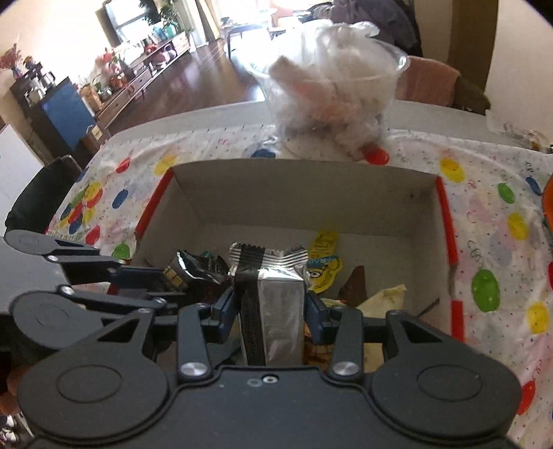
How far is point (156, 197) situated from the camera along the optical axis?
248 mm

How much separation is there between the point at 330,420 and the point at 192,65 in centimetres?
415.3

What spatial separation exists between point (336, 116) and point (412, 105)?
264mm

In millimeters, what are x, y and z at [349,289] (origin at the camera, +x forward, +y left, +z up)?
(214, -68, -47)

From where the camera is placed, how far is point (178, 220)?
29.0 centimetres

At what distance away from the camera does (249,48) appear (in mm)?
2938

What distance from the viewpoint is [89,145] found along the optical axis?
182.6 cm

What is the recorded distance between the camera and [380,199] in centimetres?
23.8

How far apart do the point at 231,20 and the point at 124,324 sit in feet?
12.239

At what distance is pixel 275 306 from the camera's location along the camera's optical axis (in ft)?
0.419

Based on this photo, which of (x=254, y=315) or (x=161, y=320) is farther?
(x=254, y=315)

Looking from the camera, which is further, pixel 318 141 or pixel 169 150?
pixel 169 150

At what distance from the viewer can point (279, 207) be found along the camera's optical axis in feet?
0.942

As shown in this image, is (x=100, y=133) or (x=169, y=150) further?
(x=100, y=133)

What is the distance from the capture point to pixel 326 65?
0.246 meters

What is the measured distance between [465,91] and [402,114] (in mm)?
280

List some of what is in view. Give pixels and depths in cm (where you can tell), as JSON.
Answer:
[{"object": "silver foil packet", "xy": [276, 303], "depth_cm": 12.8}, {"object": "dark chair", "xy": [38, 204]}]

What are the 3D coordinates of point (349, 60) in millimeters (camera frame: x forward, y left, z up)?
(246, -94, 209)
